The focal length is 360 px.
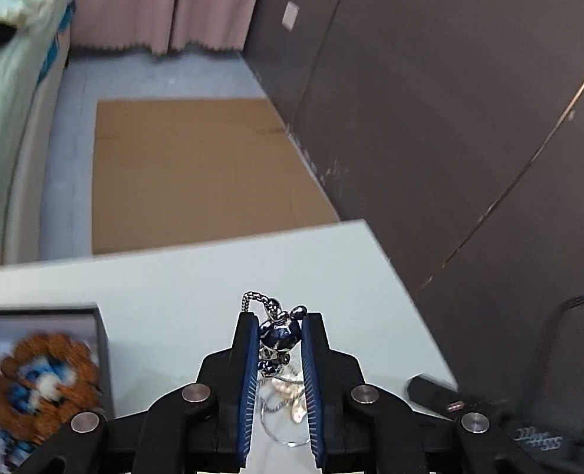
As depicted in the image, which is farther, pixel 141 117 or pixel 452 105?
pixel 141 117

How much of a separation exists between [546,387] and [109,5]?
1.840m

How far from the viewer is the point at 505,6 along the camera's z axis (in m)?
0.495

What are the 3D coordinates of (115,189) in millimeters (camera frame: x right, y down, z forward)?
(-488, -130, 918)

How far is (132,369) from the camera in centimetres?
25.2

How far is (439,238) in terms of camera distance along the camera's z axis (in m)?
0.754

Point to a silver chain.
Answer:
(253, 297)

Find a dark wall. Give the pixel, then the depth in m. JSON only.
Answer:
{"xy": [480, 56], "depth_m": 0.580}

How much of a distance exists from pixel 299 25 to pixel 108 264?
3.810 feet

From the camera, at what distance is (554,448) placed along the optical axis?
115 mm

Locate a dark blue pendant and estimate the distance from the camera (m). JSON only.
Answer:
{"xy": [279, 335], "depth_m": 0.125}

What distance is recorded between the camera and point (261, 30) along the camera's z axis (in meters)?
1.399

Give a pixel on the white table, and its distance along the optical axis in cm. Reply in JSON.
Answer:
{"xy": [168, 291], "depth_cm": 30.5}

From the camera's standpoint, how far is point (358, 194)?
0.994 meters

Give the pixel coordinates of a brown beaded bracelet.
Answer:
(42, 386)

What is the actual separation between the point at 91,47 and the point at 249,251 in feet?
5.377

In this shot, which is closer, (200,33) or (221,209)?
(221,209)

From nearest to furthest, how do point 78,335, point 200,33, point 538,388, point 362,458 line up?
point 362,458, point 78,335, point 538,388, point 200,33

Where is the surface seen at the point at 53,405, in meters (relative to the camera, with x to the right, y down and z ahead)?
(-0.160, 0.117, 0.189)

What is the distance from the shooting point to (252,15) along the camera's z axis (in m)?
1.454

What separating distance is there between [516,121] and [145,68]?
1419mm

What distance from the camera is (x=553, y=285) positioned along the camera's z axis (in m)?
0.514
